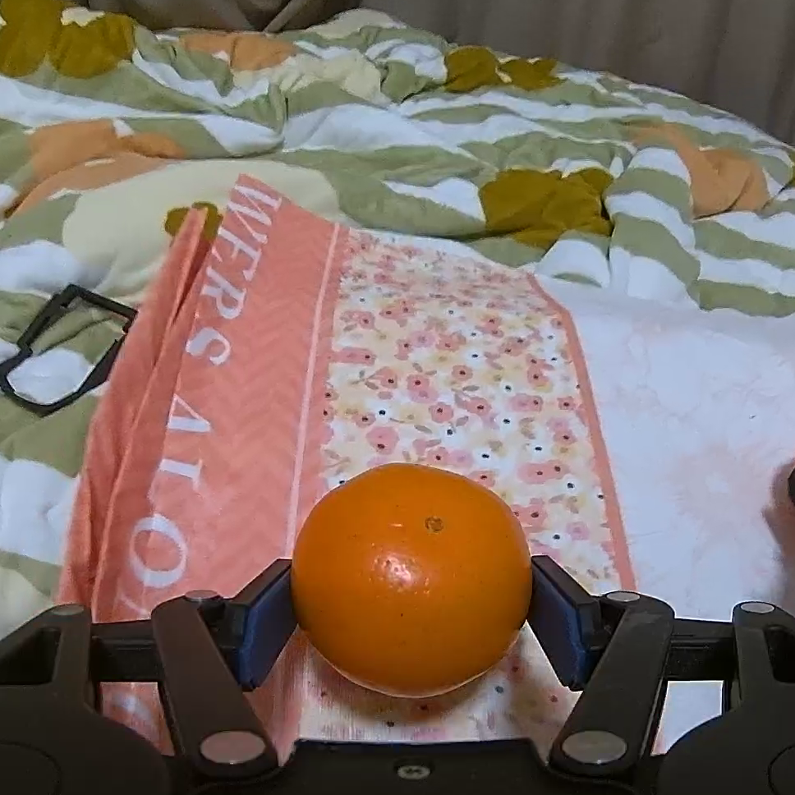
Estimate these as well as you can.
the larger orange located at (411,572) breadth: 54 mm
